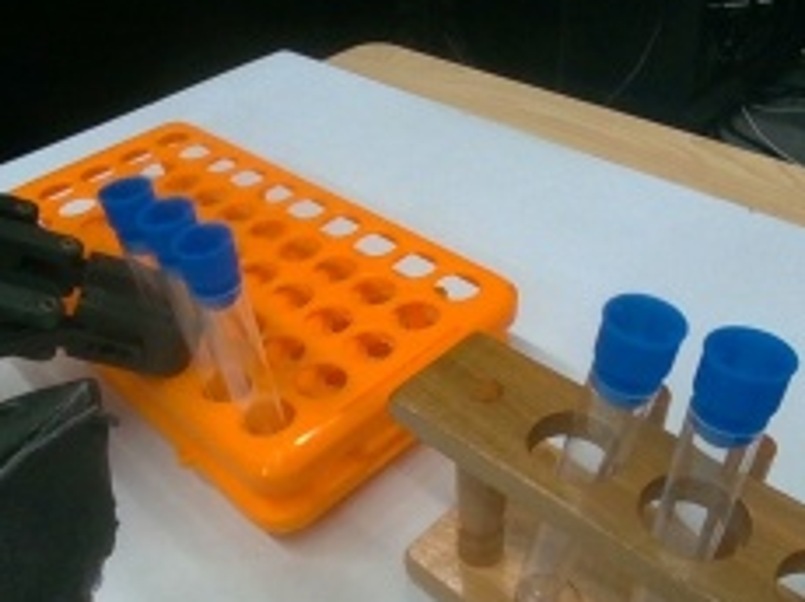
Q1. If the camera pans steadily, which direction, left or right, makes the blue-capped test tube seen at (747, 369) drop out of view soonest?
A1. left

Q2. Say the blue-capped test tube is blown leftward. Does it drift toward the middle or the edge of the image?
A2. the middle

